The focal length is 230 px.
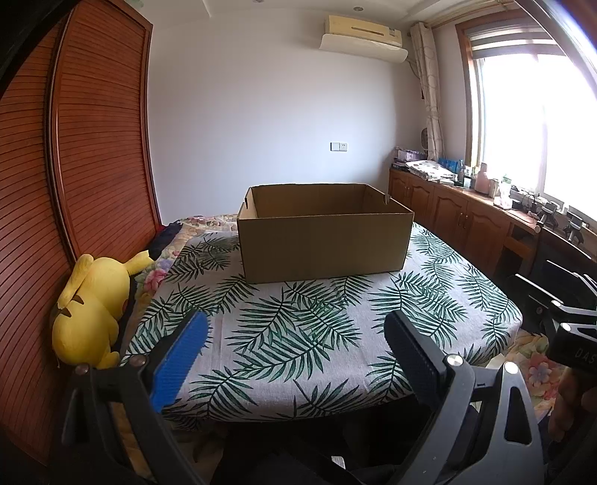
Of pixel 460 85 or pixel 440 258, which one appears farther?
pixel 460 85

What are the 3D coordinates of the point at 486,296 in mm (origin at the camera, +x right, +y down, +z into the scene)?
(372, 95, 328)

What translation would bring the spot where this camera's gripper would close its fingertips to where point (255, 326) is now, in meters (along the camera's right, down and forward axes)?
(-0.058, 0.077, 0.177)

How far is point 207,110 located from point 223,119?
18.9 cm

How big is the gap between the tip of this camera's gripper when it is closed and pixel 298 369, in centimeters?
15.6

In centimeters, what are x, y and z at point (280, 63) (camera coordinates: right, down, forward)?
(-15.7, -172.7, 163.3)

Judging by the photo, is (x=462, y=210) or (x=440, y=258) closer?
(x=440, y=258)

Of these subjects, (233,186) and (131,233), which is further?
(233,186)

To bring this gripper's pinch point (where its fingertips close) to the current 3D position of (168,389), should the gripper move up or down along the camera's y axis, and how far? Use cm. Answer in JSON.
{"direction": "down", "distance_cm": 1.9}

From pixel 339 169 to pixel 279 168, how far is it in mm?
600

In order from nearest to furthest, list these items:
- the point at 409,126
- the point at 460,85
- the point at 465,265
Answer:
the point at 465,265
the point at 460,85
the point at 409,126

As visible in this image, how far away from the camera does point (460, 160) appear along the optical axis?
154.2 centimetres

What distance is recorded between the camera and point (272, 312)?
33.7 cm

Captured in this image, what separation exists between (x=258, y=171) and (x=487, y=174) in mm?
2025

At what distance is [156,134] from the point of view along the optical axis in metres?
1.767

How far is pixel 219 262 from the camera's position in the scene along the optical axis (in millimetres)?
462

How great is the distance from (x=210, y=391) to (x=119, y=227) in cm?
96.4

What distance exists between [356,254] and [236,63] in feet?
7.217

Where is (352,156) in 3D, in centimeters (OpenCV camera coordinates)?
(56.2, -92.4, 214.4)

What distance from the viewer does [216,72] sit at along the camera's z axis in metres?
1.592

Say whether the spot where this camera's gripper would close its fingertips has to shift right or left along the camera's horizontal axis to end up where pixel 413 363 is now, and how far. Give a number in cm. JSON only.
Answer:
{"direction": "right", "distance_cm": 4.8}

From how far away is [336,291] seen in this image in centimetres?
37.7

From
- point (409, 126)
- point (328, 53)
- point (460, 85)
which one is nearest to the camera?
point (460, 85)

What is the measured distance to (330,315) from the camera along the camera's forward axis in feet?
1.072

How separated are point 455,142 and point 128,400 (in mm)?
2385

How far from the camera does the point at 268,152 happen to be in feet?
6.701

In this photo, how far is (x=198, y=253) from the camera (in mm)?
500
